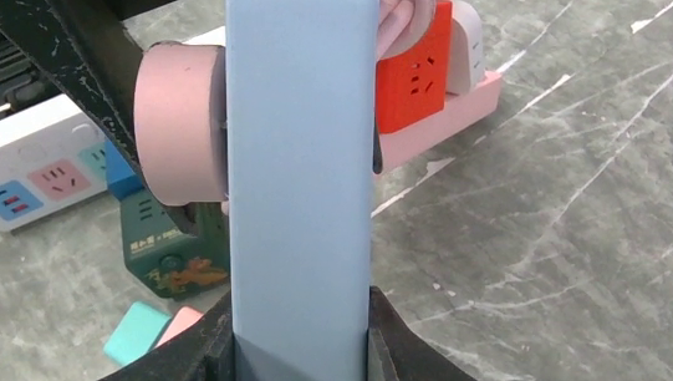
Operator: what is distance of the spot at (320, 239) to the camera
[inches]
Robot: The distance between the lens and the spot at (320, 239) is 4.0 in.
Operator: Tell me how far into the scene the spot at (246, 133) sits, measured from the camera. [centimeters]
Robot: The depth of the spot at (246, 133) is 9.8 cm.
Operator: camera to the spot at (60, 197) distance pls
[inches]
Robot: The spot at (60, 197) is at a depth of 16.8 in.
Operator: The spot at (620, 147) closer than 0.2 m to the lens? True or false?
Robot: False
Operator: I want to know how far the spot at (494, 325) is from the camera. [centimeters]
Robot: The spot at (494, 325) has a depth from the camera of 32.8 cm.
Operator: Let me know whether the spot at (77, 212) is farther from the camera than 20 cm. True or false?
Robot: True
